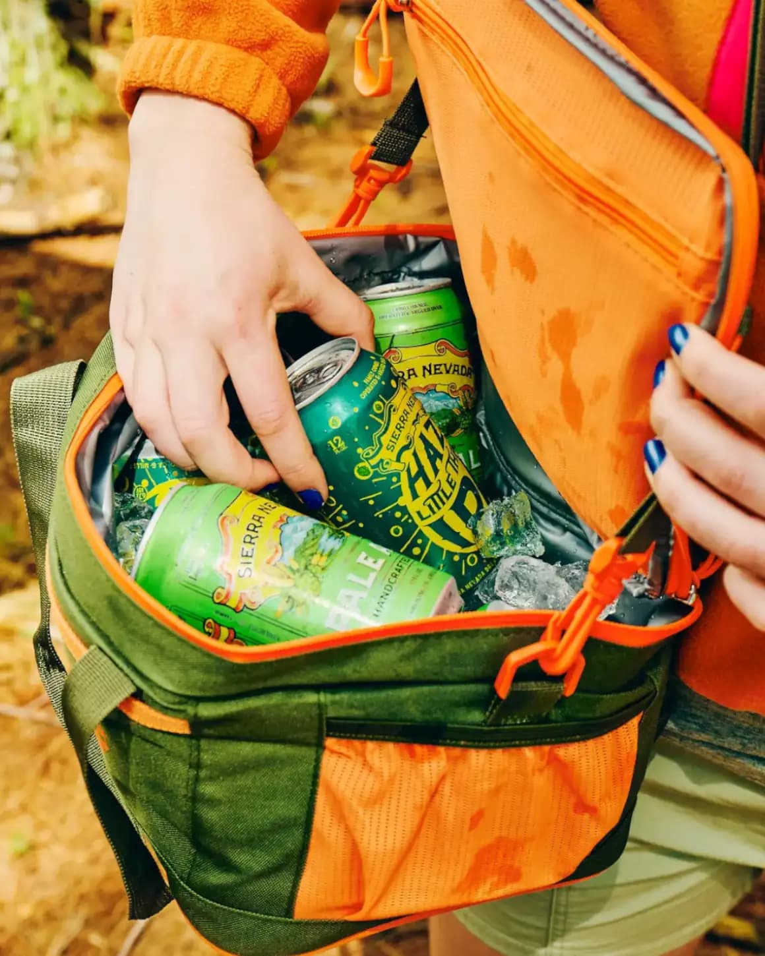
Query: Find the true width of the ice cube at (508, 529). No need to be exact.
Result: Around 3 centimeters.
Query: How much distance separates the camera from the ice cube at (508, 529)? No need to be exact.
Result: Around 60 centimeters.
Query: Now find how far the silver can lid at (403, 288) is from the green beer can at (276, 571). No need to be exact.
Result: Around 17 centimeters.
